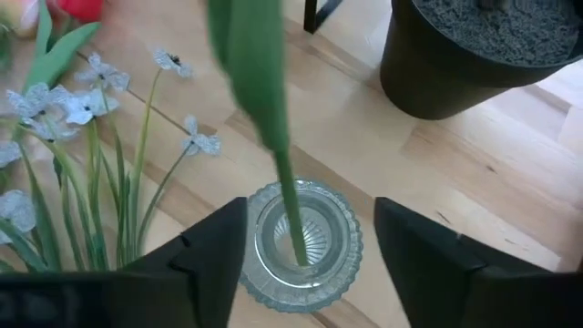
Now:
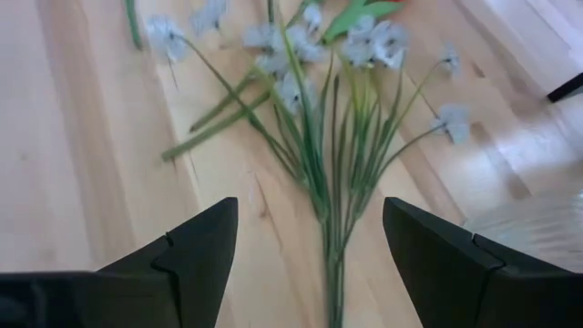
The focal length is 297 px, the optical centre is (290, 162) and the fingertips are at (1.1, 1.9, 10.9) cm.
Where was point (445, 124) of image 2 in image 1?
[193, 141]
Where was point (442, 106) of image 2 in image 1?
[187, 117]
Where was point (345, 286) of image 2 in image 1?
out of view
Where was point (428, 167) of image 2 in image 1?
[193, 197]
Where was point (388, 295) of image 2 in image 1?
out of view
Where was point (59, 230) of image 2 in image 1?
out of view
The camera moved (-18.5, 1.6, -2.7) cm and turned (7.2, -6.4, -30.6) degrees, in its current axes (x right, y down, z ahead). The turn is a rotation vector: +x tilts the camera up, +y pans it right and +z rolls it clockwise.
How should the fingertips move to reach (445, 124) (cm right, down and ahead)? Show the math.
In image 1: (193, 141)
Lens distortion: small
With the camera's turn undone = (193, 141) rotated by (-7.2, 6.4, 30.6) degrees = (241, 140)
Disparity in x = 241 - 445 = -204 px
Pixels from centre = 241 - 290 = -49 px
Depth = (focal length * move right - pixels from centre * move ahead) / disparity = (297 * (-18.5) - (-49) * (-2.7)) / (-204) = (-5494.5 - 132.3) / (-204) = -5626.8 / (-204) = 27.6 cm
Right of the camera ~ 14.7 cm
Down from the camera ~ -3.5 cm
From the fingertips = (right, down, depth) - fingertips = (14.7, -3.5, 27.6) - (1.1, 1.9, 10.9) = (13.6, -5.4, 16.7) cm
Would the fingertips close on that exact spot? no
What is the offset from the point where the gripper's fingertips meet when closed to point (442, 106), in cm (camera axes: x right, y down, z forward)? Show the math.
In image 1: (187, 117)
Lens distortion: small
With the camera's turn undone = (187, 117) rotated by (-7.2, 6.4, 30.6) degrees = (249, 118)
Disparity in x = 249 - 442 = -193 px
Pixels from centre = 249 - 290 = -41 px
Depth = (focal length * move right - pixels from centre * move ahead) / disparity = (297 * (-18.5) - (-41) * (-2.7)) / (-193) = (-5494.5 - 110.7) / (-193) = -5605.2 / (-193) = 29.0 cm
Right of the camera ~ 15.0 cm
Down from the camera ~ -5.5 cm
From the fingertips = (right, down, depth) - fingertips = (15.0, -5.5, 29.0) - (1.1, 1.9, 10.9) = (13.9, -7.4, 18.1) cm
Would the fingertips close on that exact spot? no
